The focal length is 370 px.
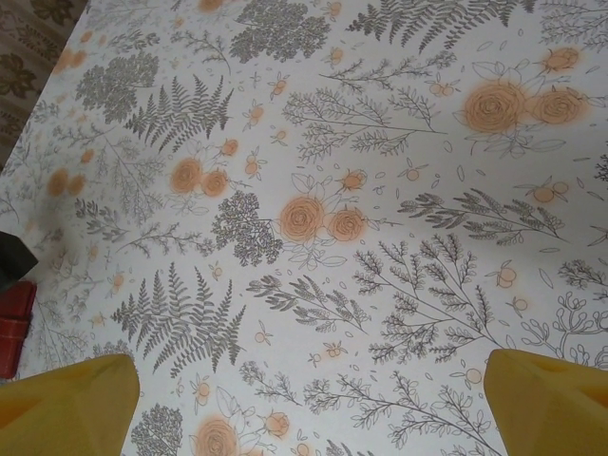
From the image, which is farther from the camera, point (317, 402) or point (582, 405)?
point (317, 402)

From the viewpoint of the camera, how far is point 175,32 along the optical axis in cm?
46.7

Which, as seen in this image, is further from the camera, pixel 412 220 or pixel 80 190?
pixel 80 190

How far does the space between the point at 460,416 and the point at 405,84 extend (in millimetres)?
256

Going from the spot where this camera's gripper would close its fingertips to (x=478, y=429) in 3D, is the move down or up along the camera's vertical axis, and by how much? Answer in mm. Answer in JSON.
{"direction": "down", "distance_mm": 89}

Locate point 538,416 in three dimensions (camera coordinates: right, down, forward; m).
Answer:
(0.047, 0.038, 0.074)

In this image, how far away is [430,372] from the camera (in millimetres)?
246

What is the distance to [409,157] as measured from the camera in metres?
0.29

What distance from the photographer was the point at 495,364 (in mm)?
90

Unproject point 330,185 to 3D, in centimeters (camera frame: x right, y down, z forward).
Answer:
(2.0, -3.6, 31.7)

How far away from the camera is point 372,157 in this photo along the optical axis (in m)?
0.31

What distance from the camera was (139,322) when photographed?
0.36m

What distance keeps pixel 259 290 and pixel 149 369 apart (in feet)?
0.43

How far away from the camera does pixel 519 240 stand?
24.8 centimetres

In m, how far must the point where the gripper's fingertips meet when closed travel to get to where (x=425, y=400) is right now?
0.19

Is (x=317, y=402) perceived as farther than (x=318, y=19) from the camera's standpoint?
No

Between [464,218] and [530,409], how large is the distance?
206mm

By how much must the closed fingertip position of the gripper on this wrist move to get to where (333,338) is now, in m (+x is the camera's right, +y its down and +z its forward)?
(0.019, 0.048, 0.185)

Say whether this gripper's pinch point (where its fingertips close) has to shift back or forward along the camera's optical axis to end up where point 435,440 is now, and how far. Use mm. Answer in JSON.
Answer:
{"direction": "forward", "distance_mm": 141}

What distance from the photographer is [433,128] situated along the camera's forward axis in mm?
294

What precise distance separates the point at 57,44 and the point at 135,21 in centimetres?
21.6

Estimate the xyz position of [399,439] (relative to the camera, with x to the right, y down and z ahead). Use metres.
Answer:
(0.061, 0.139, 0.242)

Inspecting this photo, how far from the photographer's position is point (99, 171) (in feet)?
1.47

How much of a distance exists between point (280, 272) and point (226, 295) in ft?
0.18

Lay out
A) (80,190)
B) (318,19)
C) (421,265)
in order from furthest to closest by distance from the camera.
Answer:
(80,190) → (318,19) → (421,265)

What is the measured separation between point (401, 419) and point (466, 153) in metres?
0.20

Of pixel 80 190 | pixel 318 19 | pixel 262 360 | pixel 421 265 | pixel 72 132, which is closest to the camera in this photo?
pixel 421 265
